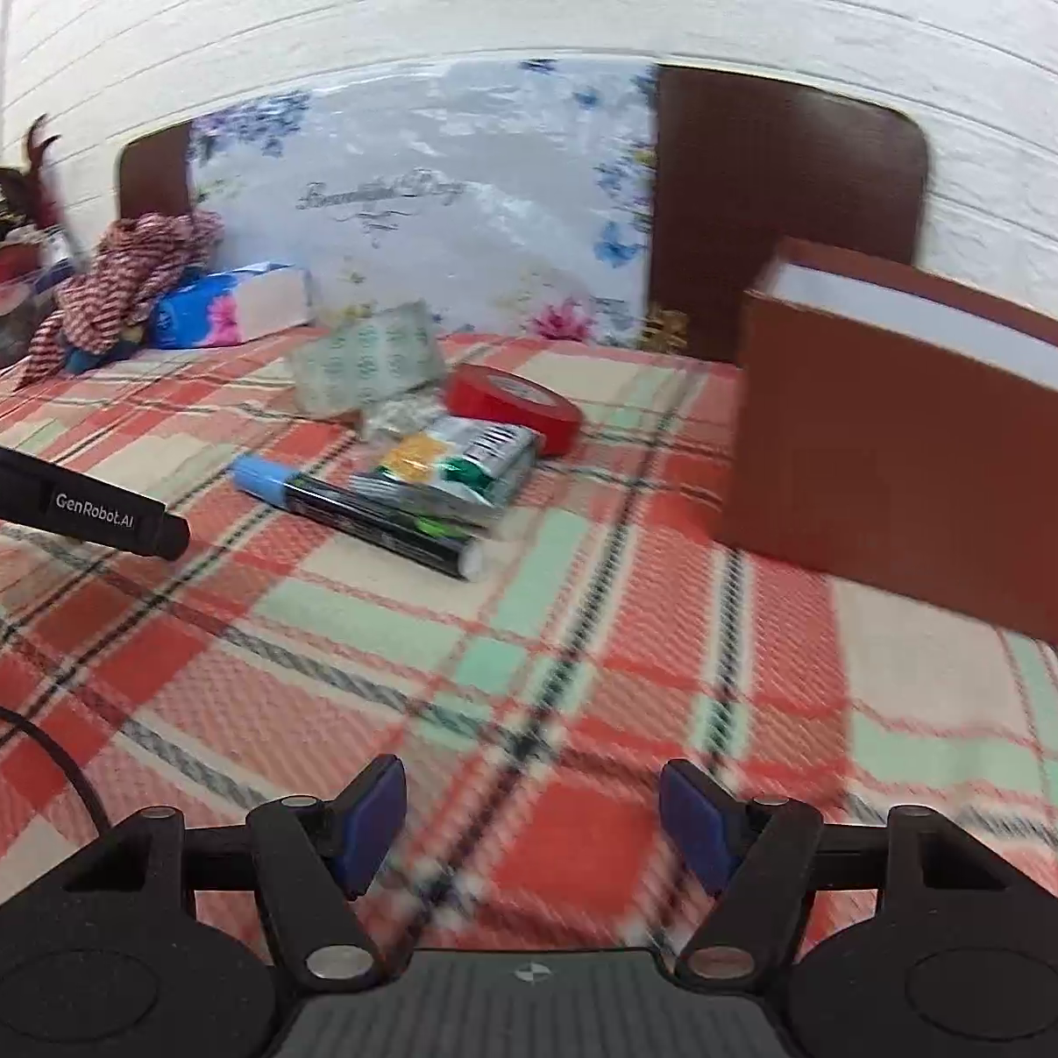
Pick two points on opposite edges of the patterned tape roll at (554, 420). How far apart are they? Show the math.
Real size ≈ 7.0 cm
Edges: (449, 377), (577, 437)
Size in the image = sqrt((577 - 449)^2 + (437 - 377)^2) = 141 px
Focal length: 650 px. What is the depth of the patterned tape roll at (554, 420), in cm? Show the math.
Distance = focal length * real size / size in the image = 650 * 7.0 / 141 = 32.3 cm
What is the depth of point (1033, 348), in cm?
27.3
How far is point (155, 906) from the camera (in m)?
0.058
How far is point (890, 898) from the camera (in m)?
0.063
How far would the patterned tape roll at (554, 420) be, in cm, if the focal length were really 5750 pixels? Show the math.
Distance = focal length * real size / size in the image = 5750 * 7.0 / 141 = 285.5 cm
